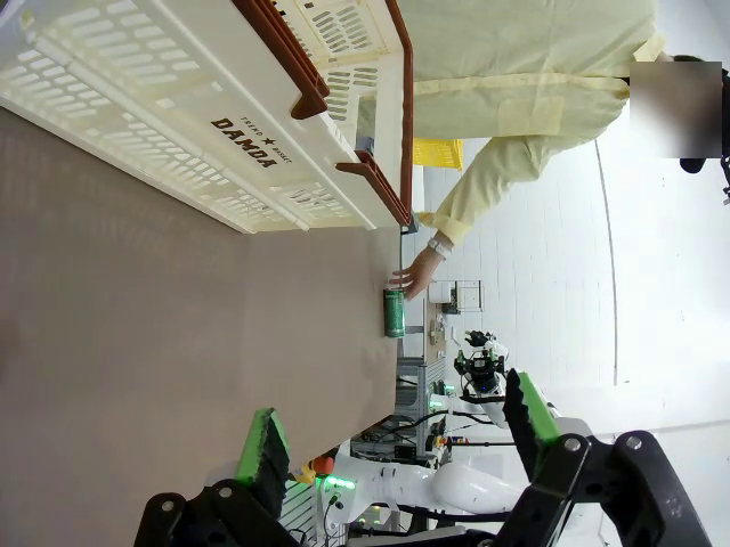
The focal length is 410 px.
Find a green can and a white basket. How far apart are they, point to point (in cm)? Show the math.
Green can: at (394, 307), depth ≈ 108.5 cm
White basket: at (171, 90), depth ≈ 20.0 cm
Gap in the image plane ≈ 25.7 cm
Depth gap = 108.5 - 20.0 = 88.5 cm
Total distance = √(gap in the image plane² + depth gap²) = √(25.7² + 88.5²) = 92.2 cm
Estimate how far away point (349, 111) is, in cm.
47.6
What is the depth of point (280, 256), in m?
0.571
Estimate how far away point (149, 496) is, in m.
0.314
